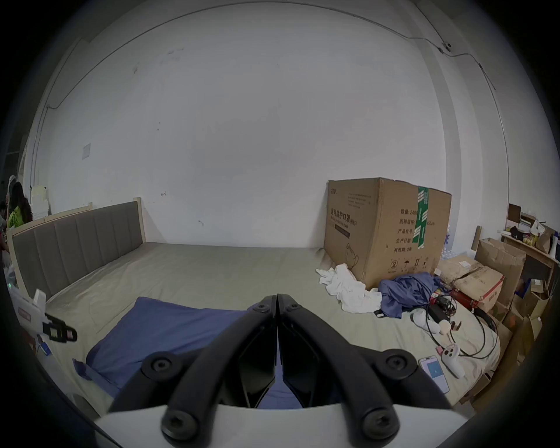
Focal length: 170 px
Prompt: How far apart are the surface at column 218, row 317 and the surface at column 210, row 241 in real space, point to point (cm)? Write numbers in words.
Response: eighty centimetres

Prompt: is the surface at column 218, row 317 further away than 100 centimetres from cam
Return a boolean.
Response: false

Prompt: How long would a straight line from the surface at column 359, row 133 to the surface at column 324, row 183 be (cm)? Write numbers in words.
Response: fifty centimetres

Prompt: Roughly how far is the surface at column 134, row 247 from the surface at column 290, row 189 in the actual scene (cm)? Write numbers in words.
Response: one hundred thirty centimetres

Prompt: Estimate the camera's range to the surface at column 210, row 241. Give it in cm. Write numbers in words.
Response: one hundred seventeen centimetres

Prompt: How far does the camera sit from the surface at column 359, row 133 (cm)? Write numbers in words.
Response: one hundred four centimetres

